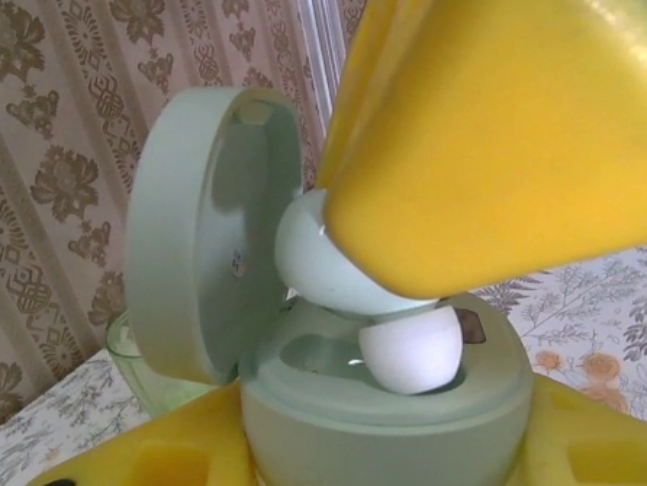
Question: distance from camera to the spot at (402, 433)? Roughly is fine. Don't use digits.
Answer: six centimetres

Question: For the spot at (187, 18) and the spot at (325, 285), whose distance to the camera is larger?
Answer: the spot at (187, 18)

Question: Is the spot at (572, 475) at less than 3 centimetres from the camera? (yes/no)
Answer: no

Question: What distance separates the spot at (292, 475) from the camera? Roughly is fine. Don't use digits.
Answer: seven centimetres

Question: Taking depth into account, what's the distance between the spot at (325, 285) and the spot at (572, 475)? Roughly is fine. Don't use digits.
Answer: three centimetres

Question: What's the z-distance of the spot at (95, 13) from the camera? Roughly is fine. Don't use digits.
Answer: fifty-five centimetres

Question: What depth does the camera see the spot at (351, 318) at? Roughly is fine. Don't use digits.
Answer: seven centimetres

